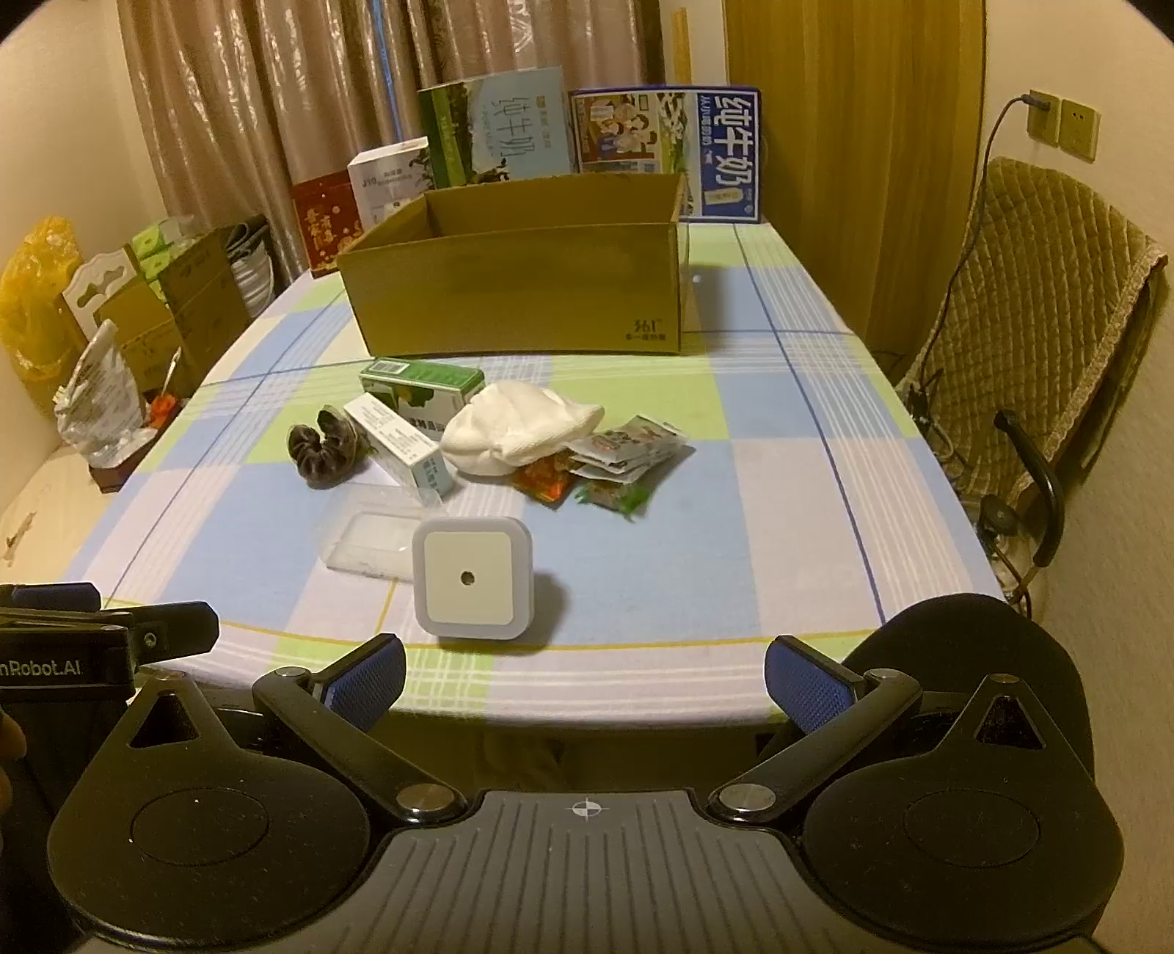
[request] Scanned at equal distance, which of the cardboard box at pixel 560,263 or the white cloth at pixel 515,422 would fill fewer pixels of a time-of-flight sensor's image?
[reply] the white cloth
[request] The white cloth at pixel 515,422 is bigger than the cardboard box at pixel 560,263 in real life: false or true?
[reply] false
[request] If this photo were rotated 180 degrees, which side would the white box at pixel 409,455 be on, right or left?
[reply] right
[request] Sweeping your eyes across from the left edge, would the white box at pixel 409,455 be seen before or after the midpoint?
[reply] before
